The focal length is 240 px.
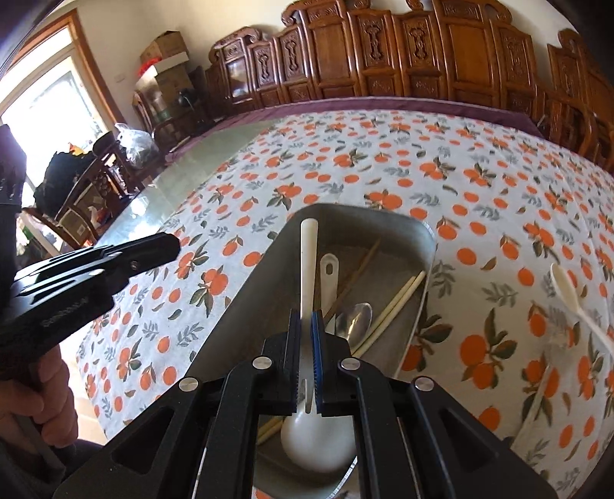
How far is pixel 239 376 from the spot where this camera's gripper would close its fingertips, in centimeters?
6.4

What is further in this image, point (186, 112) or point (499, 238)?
point (186, 112)

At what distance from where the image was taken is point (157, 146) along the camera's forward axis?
4.164 ft

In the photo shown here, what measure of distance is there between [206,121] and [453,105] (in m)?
1.625

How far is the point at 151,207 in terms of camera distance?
0.489 metres

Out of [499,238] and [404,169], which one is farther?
[404,169]

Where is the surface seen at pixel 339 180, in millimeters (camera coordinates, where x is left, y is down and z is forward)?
(-47, -111, 318)

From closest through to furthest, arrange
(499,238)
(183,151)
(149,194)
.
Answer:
1. (499,238)
2. (149,194)
3. (183,151)

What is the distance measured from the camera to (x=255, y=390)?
6.5 centimetres

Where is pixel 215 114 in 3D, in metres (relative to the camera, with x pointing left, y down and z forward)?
(0.725, -1.152, 1.537)

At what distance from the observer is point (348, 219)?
0.674ft

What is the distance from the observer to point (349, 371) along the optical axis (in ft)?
0.241

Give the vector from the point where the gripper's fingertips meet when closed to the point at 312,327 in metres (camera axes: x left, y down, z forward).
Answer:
(-0.002, -0.004, -0.020)

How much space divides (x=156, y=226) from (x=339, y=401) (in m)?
0.477

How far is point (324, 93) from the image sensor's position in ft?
3.503

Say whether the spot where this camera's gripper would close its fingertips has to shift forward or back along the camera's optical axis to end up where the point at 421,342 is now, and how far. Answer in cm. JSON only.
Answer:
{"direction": "forward", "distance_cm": 3.0}

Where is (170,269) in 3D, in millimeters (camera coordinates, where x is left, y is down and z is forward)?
(195, 15, 302)

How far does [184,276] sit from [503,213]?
1.341 feet

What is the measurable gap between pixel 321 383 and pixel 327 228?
0.552ft

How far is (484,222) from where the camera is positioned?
20.5cm

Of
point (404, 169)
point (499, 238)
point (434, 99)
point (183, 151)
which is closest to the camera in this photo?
point (499, 238)

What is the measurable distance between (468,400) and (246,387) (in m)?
0.159

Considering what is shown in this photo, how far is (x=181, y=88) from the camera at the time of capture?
1283mm

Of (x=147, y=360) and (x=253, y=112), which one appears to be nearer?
(x=147, y=360)

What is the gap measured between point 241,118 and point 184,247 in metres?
1.307

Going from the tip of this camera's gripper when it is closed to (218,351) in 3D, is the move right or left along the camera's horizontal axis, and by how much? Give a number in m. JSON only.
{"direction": "left", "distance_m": 0.065}

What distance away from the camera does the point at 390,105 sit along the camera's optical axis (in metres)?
0.787
